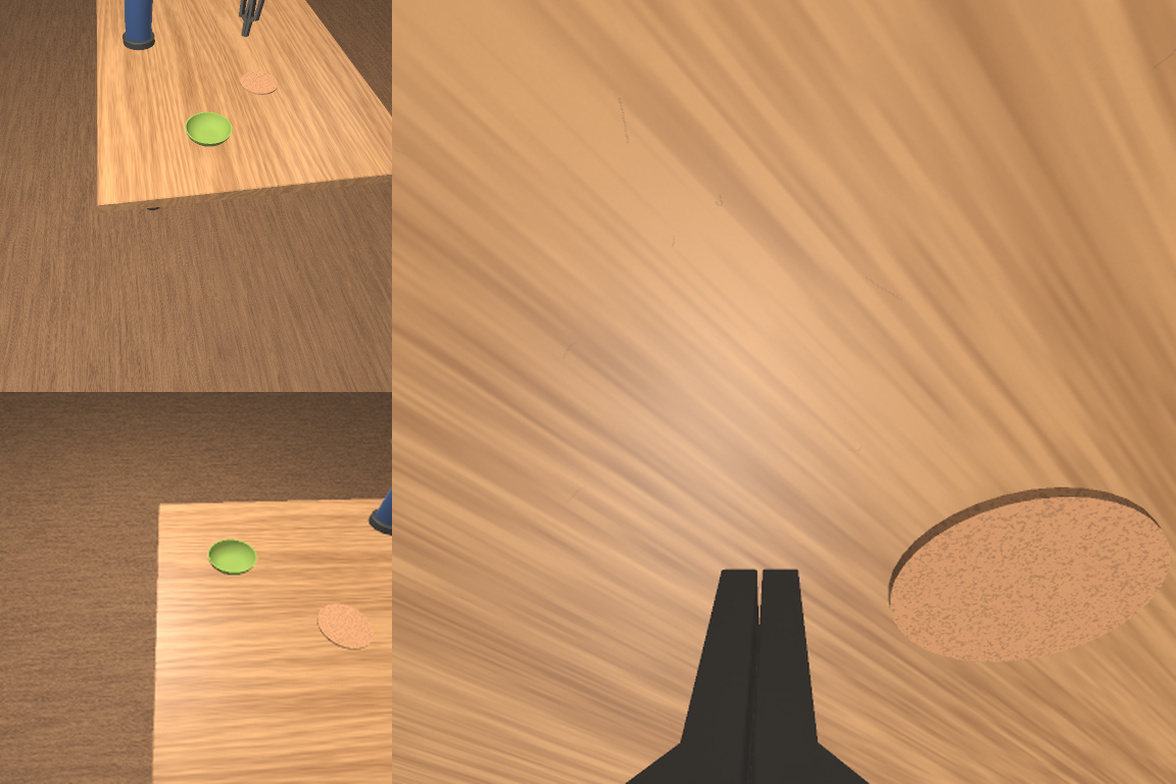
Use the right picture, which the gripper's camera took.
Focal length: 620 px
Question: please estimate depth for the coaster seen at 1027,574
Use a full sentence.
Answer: The estimated depth of the coaster seen at 1027,574 from the camera is 21.0 cm.

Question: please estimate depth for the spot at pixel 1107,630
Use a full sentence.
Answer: The estimated depth of the spot at pixel 1107,630 from the camera is 23.4 cm.

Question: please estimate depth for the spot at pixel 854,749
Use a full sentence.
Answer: The estimated depth of the spot at pixel 854,749 from the camera is 30.0 cm.

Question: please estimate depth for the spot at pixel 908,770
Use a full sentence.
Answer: The estimated depth of the spot at pixel 908,770 from the camera is 31.7 cm.

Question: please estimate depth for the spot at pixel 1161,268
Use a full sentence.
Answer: The estimated depth of the spot at pixel 1161,268 from the camera is 14.5 cm.

